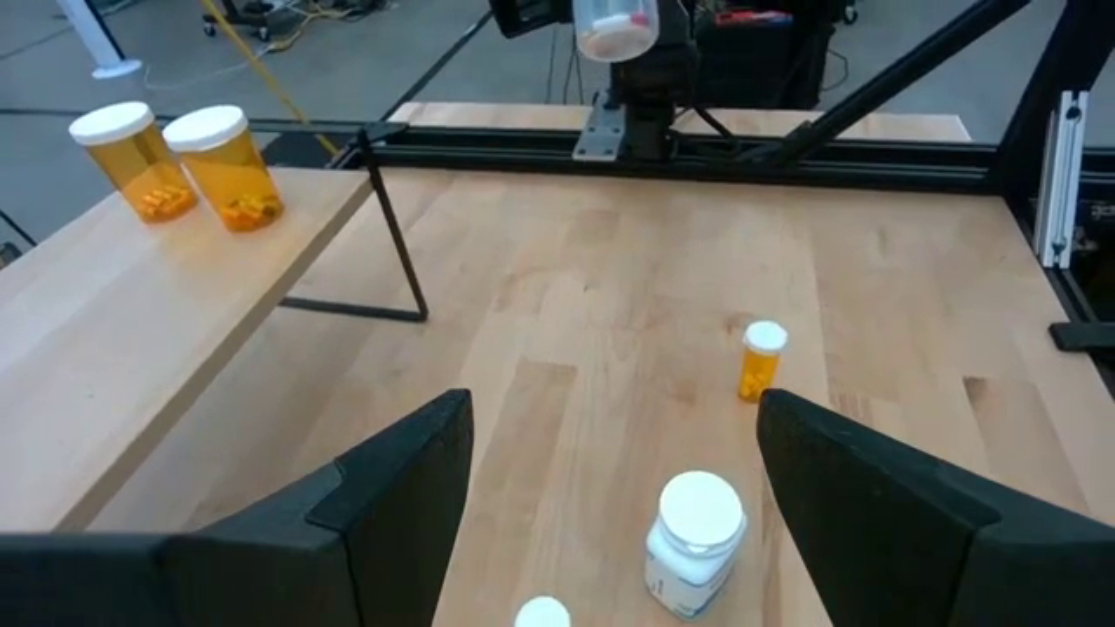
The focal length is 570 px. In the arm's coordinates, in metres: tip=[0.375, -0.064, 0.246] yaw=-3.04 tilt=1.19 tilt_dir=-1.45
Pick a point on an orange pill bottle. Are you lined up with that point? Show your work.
Orange pill bottle: at (206, 136)
Going straight down, the gripper lands: below the picture
Offset right in the picture ≈ -0.214 m
Offset up in the picture ≈ 0.235 m
Picture right, in the arm's axes = (cos(yaw), sin(yaw)) = (cos(-3.04), sin(-3.04)) = (-0.995, -0.101)
Picture up, in the arm's axes = (-sin(yaw), cos(yaw)) = (0.101, -0.995)
Move = offset right × picture right + offset up × picture up = -0.214 × (-0.995, -0.101) + 0.235 × (0.101, -0.995) = (0.237, -0.212) m
Goal = tip + move = (0.375, -0.064) + (0.237, -0.212) = (0.612, -0.276) m
Length of the move = √(0.237² + (-0.212)²) = 0.318 m
Lined up (within 0.02 m)? 0.318 ≥ 0.02, so no
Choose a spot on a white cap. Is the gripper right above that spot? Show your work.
White cap: at (117, 121)
Going straight down, the gripper lands: below the picture
Offset right in the picture ≈ -0.285 m
Offset up in the picture ≈ 0.266 m
Picture right, in the arm's axes = (cos(yaw), sin(yaw)) = (cos(-3.04), sin(-3.04)) = (-0.995, -0.101)
Picture up, in the arm's axes = (-sin(yaw), cos(yaw)) = (0.101, -0.995)
Move = offset right × picture right + offset up × picture up = -0.285 × (-0.995, -0.101) + 0.266 × (0.101, -0.995) = (0.310, -0.236) m
Goal = tip + move = (0.375, -0.064) + (0.310, -0.236) = (0.685, -0.300) m
Length of the move = √(0.310² + (-0.236)²) = 0.390 m
Lined up (within 0.02 m)? 0.390 ≥ 0.02, so no
